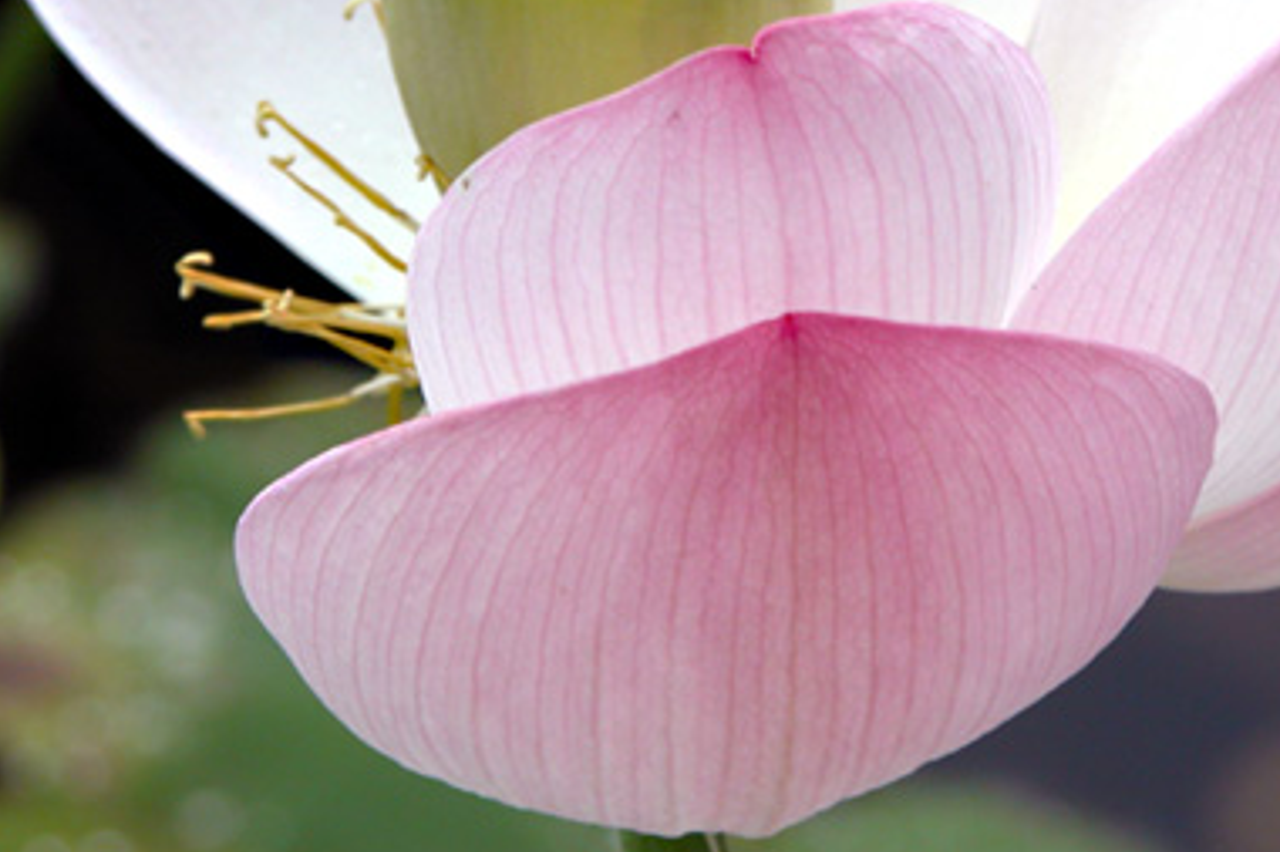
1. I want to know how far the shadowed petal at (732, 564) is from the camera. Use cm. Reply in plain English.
Close to 31.3 cm.
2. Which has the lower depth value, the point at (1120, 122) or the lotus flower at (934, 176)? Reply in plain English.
The closer one is the lotus flower at (934, 176).
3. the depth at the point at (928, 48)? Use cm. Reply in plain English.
It's about 31.4 cm away.
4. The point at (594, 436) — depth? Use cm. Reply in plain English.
30.7 cm from the camera.
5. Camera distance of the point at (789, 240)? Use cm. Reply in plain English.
About 31.7 cm.
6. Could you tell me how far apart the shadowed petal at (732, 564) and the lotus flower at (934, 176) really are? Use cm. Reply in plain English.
Just about 3.6 cm.
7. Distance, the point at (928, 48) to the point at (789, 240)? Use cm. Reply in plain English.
2.0 cm or so.
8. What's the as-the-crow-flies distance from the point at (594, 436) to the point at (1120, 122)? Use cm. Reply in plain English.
Looks like 8.7 cm.
